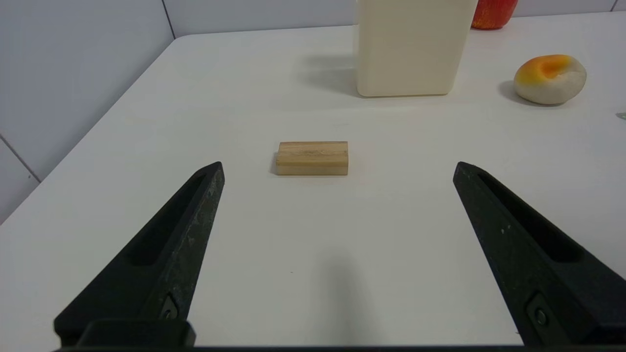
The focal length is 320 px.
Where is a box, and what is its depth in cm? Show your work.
Location: (411, 49)
Opposite edges: (355, 48), (463, 48)
Apparent size = 463 - 355 = 108 px
Actual size: about 11.1 cm
Distance = focal length * actual size / apparent size = 320 * 11.1 / 108 = 32.9 cm
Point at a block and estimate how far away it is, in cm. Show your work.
Location: (311, 158)
Opposite edges: (274, 158), (348, 158)
Apparent size = 348 - 274 = 74 px
Actual size: about 6.4 cm
Distance = focal length * actual size / apparent size = 320 * 6.4 / 74 = 27.7 cm
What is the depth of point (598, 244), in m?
0.21
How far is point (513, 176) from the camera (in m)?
0.26
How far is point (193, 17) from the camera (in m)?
0.58
